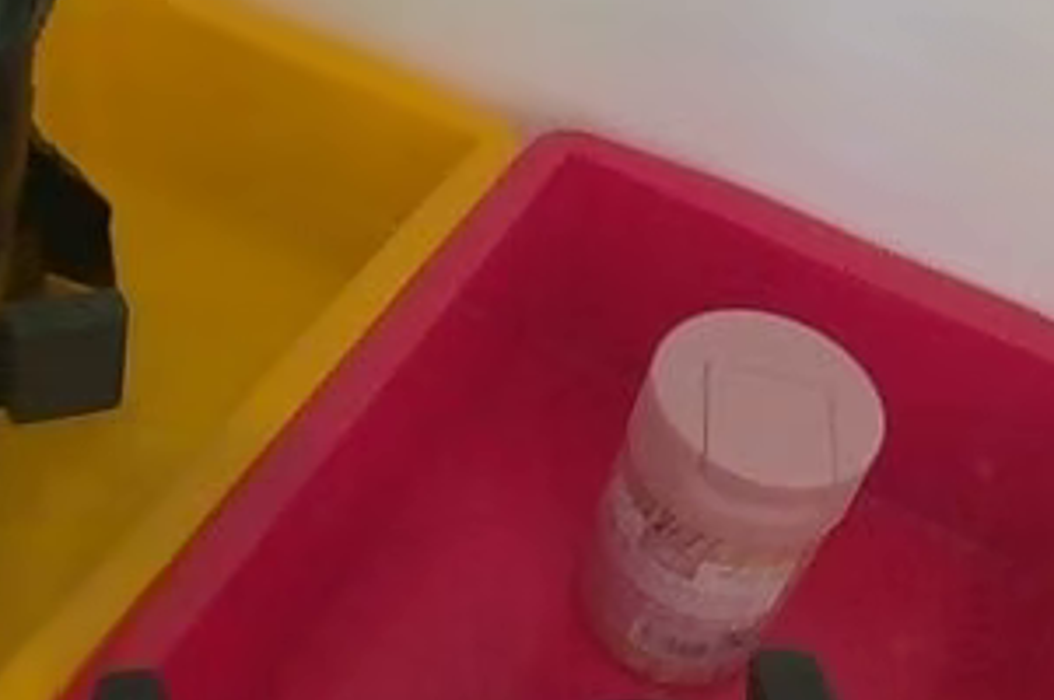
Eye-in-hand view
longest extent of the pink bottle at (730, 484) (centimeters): 9.0
